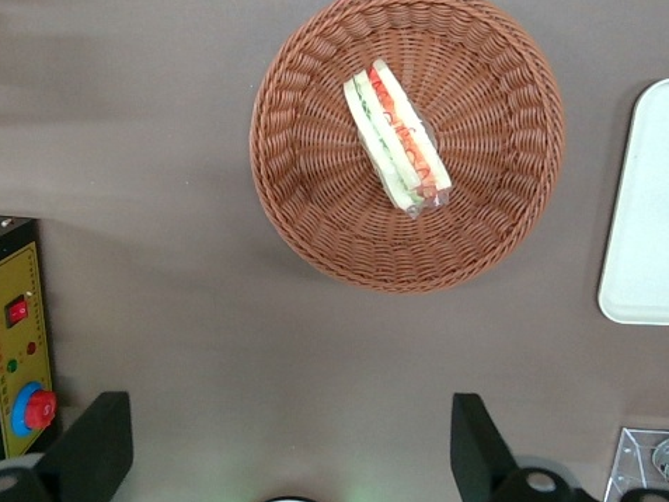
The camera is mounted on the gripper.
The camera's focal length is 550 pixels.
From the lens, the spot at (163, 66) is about five hundred forty-one millimetres away.
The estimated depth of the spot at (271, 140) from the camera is five hundred twenty millimetres.
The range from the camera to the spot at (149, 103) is five hundred fifty-four millimetres.
